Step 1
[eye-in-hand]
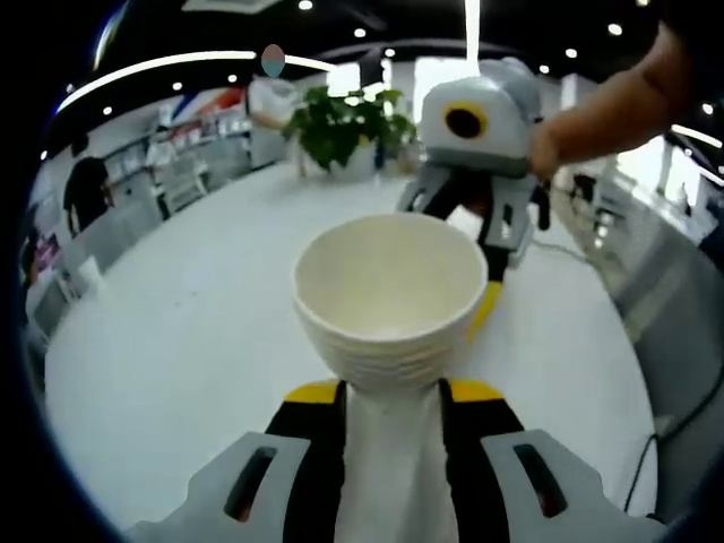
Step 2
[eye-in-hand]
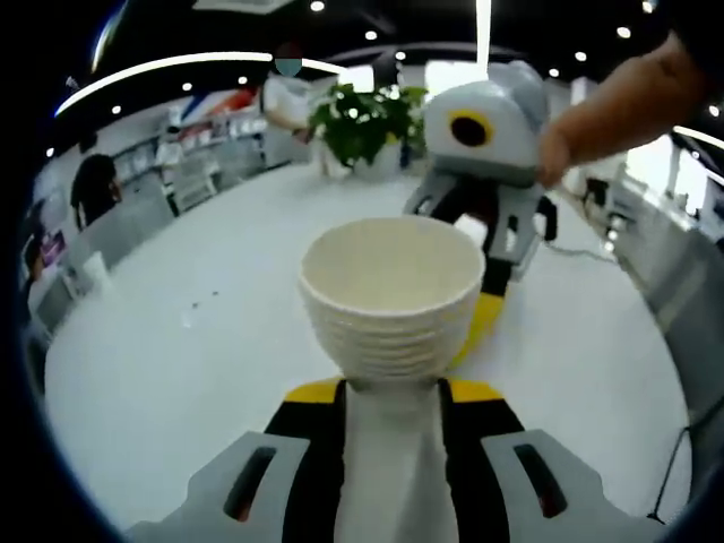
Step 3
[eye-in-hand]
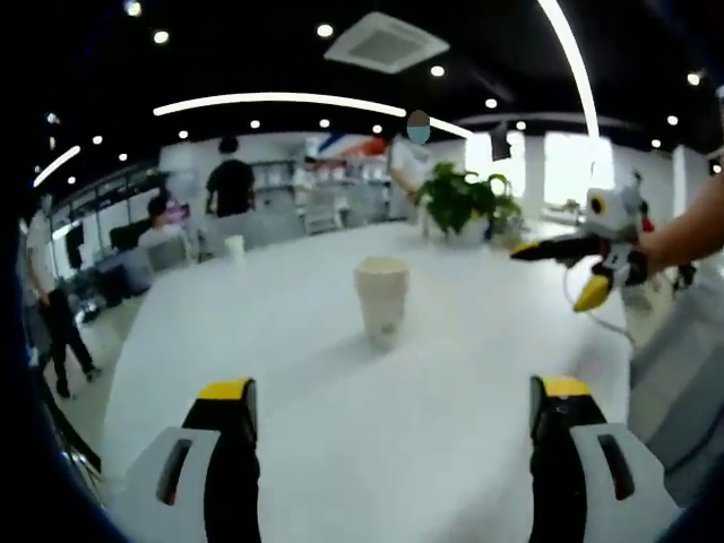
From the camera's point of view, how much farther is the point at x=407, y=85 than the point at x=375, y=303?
~281.4cm
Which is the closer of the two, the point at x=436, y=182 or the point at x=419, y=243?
the point at x=436, y=182
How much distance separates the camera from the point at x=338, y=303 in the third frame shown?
~45.3cm
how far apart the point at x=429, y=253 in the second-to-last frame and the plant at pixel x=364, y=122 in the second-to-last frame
~53.3cm
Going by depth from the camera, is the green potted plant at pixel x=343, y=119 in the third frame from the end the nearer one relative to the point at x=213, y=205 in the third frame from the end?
yes
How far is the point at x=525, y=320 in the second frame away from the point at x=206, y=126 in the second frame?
~527.7cm
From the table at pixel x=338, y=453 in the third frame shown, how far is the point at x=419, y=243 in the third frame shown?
~78.9cm
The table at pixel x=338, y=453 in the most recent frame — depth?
~17.2cm
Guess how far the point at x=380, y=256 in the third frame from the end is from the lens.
~12.4cm
